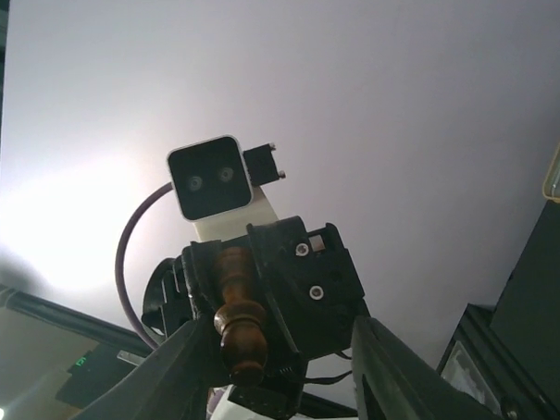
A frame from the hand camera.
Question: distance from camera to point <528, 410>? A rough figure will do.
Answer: 43 centimeters

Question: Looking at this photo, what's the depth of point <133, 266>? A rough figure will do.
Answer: 74 centimeters

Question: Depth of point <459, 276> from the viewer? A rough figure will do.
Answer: 63 centimeters

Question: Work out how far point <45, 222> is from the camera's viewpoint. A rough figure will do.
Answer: 76 centimeters

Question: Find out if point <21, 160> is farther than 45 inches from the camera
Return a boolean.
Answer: False

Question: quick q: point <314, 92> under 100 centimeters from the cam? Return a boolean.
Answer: True

